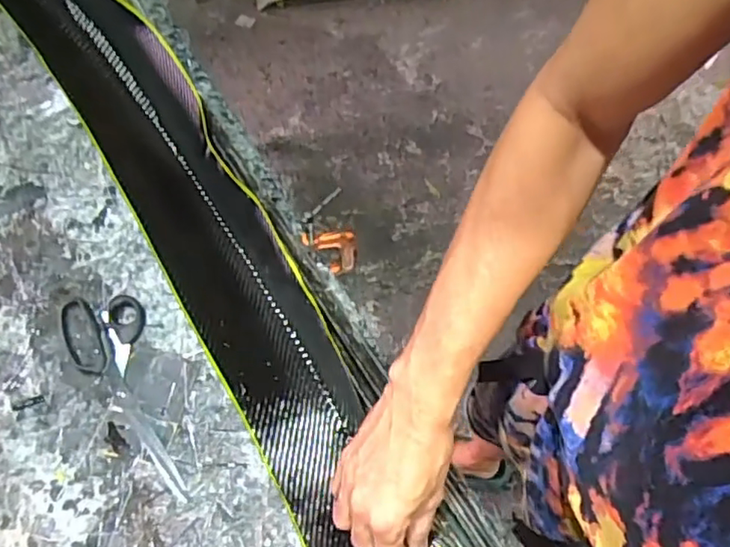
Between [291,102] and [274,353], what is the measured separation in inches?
56.14

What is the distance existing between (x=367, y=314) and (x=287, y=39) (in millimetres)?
1071

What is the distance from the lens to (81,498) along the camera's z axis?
58.4cm

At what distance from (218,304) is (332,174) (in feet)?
3.812

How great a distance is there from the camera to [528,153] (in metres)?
0.371

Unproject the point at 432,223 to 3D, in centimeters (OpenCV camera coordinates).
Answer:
(18.2, -13.3, 159.9)

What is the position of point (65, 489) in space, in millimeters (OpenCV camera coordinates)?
(-295, 214, 588)

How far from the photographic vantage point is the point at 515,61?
1.880m

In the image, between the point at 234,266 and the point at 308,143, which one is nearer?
the point at 234,266

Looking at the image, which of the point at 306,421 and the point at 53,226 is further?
the point at 53,226

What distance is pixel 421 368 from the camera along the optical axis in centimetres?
41.4

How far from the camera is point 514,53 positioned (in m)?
1.900

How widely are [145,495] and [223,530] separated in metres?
0.086

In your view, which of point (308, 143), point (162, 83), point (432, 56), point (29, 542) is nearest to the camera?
point (29, 542)

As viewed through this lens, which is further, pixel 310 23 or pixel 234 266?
pixel 310 23

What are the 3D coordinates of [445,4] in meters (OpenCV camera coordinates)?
(0.279, -0.931, 2.065)

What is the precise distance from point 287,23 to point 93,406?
1.749 metres

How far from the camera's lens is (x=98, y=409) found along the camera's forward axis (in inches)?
24.16

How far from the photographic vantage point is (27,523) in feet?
1.889

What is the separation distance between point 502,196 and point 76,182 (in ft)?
1.859

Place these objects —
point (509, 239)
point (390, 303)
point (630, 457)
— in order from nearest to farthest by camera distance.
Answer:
point (630, 457) → point (509, 239) → point (390, 303)

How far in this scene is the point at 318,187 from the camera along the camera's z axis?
170.2 centimetres

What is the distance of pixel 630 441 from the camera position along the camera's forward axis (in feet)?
1.064
